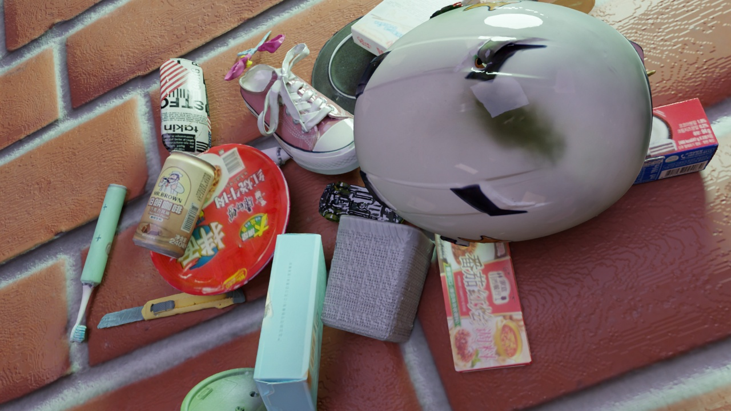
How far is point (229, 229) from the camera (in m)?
0.62
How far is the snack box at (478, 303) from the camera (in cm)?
54.5
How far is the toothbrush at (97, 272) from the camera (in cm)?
72.7
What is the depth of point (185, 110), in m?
0.72
